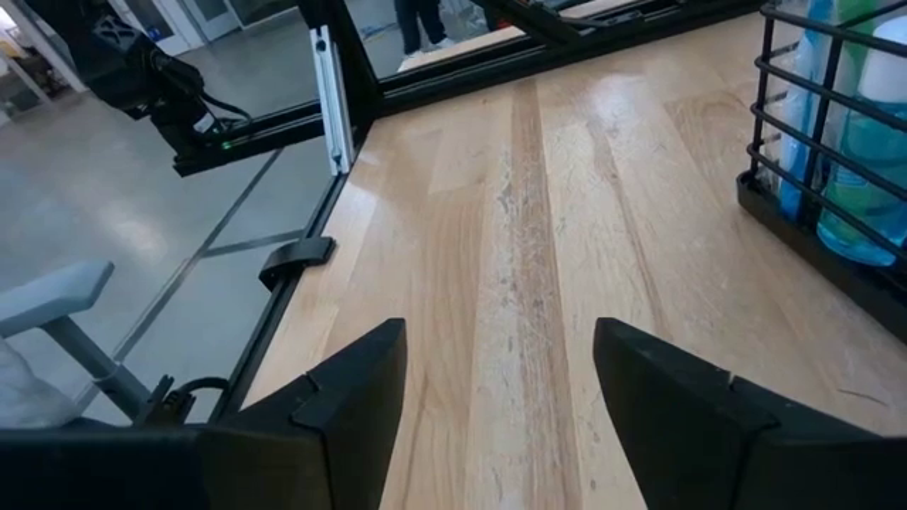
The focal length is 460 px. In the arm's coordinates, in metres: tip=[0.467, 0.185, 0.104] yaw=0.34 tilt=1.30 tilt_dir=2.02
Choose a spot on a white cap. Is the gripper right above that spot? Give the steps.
White cap: pixel (883, 84)
Going straight down, the gripper lands: below the picture
Gap right in the picture ≈ 0.137 m
Gap up in the picture ≈ 0.080 m
Picture right, in the arm's axes = (cos(yaw), sin(yaw)) = (cos(0.34), sin(0.34)) = (0.943, 0.333)
Picture up, in the arm's axes = (-sin(yaw), cos(yaw)) = (-0.333, 0.943)
Move = gap right * picture right + gap up * picture up = 0.137 * (0.943, 0.333) + 0.080 * (-0.333, 0.943) = (0.103, 0.121) m
Goal = tip + move = (0.467, 0.185) + (0.103, 0.121) = (0.570, 0.306) m
Length of the move = sqrt(0.103^2 + 0.121^2) = 0.159 m
Lined up (within 0.02 m)? 0.159 >= 0.02, so no
